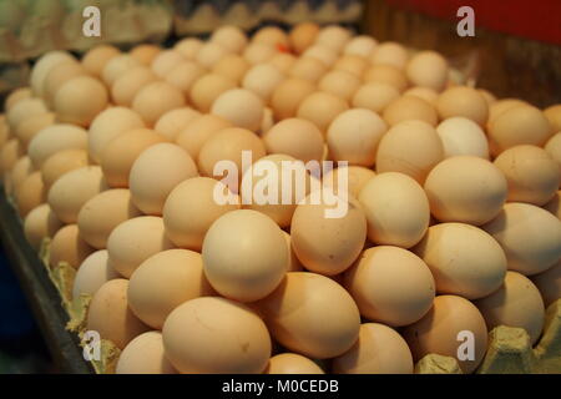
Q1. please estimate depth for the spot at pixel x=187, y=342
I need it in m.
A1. Roughly 0.426 m from the viewpoint.

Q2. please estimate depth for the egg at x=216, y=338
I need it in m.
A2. Roughly 0.423 m from the viewpoint.

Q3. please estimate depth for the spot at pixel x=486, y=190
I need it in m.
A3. Roughly 0.505 m from the viewpoint.

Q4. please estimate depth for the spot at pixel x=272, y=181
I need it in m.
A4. Roughly 0.508 m from the viewpoint.

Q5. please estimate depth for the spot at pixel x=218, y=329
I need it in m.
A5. Roughly 0.425 m from the viewpoint.

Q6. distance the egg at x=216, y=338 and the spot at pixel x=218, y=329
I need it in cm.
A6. 0.5 cm or so.

